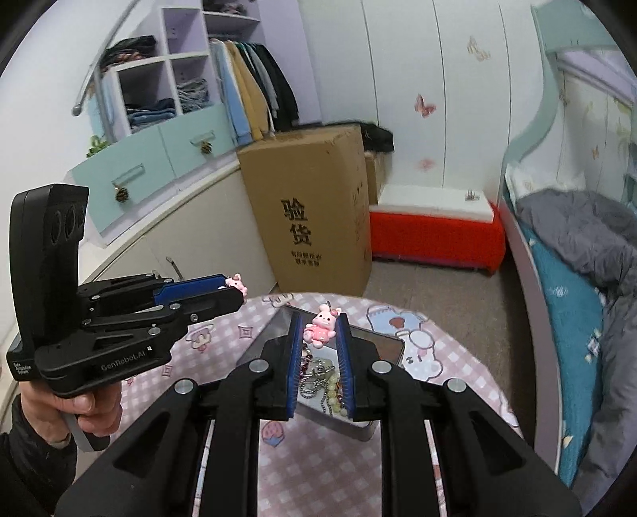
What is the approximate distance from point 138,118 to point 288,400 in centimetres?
97.1

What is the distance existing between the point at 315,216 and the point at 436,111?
0.933 meters

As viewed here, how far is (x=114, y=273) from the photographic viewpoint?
546 millimetres

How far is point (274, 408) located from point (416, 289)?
51.55 inches

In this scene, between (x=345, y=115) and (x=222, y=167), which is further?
(x=345, y=115)

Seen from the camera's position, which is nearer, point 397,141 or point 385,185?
point 397,141

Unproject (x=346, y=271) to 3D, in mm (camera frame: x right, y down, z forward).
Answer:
(127, 53, 1101)

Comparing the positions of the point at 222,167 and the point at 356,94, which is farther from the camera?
the point at 356,94

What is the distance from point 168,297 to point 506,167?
1585mm

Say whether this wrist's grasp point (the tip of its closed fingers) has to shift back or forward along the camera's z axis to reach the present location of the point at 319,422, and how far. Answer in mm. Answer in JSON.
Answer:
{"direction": "forward", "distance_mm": 81}

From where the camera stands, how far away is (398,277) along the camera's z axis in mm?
1345

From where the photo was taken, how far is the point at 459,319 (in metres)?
1.037

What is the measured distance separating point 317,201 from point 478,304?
957 mm

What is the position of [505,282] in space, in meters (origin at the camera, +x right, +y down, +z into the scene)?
(1.087, 0.135, 1.116)

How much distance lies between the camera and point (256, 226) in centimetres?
113.4

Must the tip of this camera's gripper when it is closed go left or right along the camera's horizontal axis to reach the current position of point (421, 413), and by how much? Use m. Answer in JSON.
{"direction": "right", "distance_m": 0.027}

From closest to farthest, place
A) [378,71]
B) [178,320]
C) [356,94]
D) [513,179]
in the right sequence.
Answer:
1. [178,320]
2. [513,179]
3. [378,71]
4. [356,94]

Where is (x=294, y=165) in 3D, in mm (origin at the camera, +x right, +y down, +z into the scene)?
(-84, -340, 839)

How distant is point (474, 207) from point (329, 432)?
50.06 inches

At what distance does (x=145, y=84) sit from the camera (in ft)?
2.164

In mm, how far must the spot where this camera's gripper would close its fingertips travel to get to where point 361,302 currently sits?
228

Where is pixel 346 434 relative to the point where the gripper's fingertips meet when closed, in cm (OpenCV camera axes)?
(2.8, 14.2, 7.4)

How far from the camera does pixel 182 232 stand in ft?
2.535

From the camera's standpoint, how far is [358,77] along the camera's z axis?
1.100 meters

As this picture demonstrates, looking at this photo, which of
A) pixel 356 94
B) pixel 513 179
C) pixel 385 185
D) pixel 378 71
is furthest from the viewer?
pixel 385 185

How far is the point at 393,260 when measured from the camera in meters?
1.458

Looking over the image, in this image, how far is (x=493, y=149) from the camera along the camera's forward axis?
3.394ft
